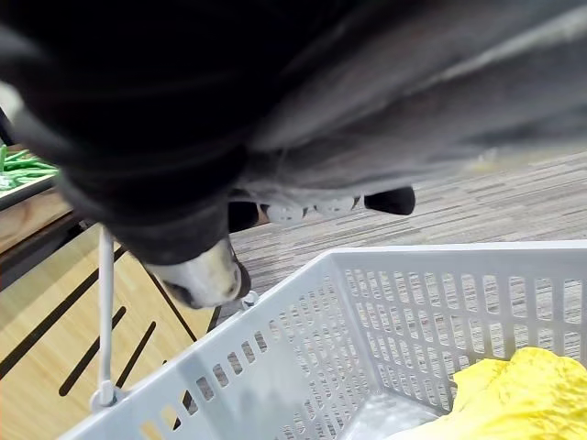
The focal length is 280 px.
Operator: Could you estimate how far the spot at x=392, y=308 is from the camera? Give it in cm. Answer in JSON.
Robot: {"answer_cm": 30.0}
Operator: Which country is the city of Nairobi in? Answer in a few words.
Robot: It's in Kenya.
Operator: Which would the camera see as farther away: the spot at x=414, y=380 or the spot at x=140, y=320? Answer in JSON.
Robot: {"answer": "spot at x=140, y=320"}
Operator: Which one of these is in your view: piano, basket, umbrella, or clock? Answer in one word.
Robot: Basket
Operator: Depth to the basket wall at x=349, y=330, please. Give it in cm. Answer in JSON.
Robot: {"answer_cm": 32.7}
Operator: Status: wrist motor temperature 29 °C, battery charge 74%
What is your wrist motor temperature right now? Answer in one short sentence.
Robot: My wrist motor temperature is 29 °C.
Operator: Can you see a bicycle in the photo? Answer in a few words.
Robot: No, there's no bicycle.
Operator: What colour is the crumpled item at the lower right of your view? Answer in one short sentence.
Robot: The crumpled item is bright yellow.
